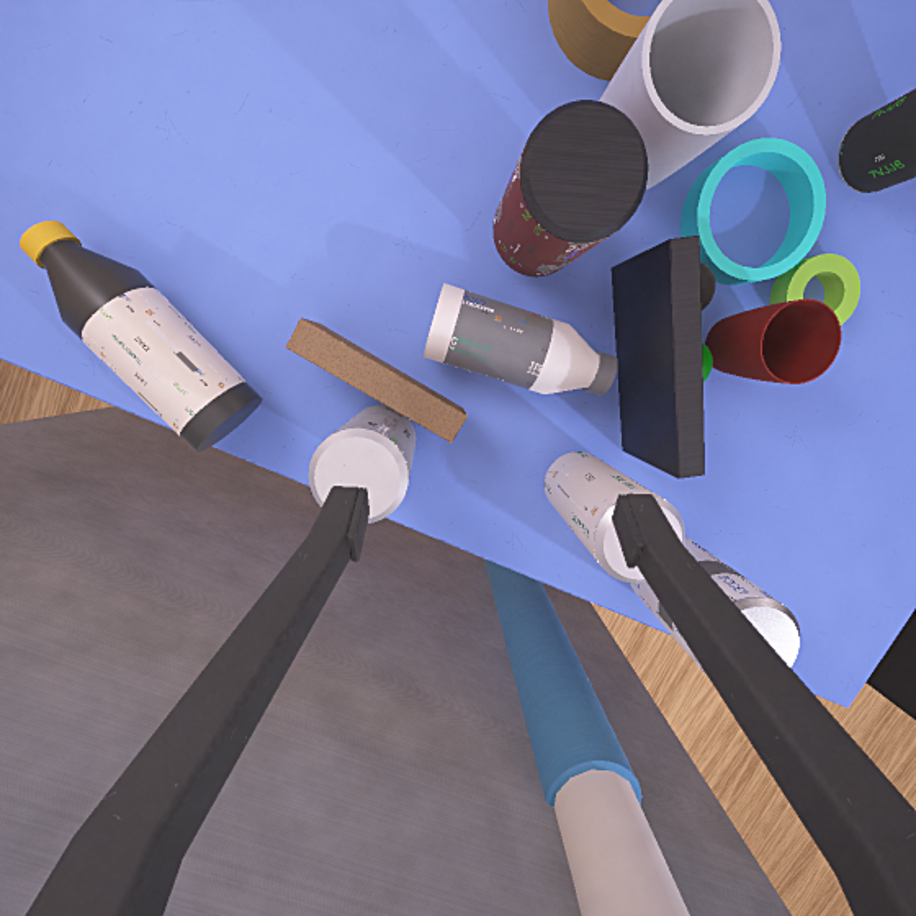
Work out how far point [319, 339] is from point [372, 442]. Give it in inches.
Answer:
4.0
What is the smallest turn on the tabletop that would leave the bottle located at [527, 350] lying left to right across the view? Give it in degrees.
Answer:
17
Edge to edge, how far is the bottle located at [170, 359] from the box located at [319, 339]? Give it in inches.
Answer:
1.7
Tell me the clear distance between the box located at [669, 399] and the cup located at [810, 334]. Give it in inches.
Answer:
1.9
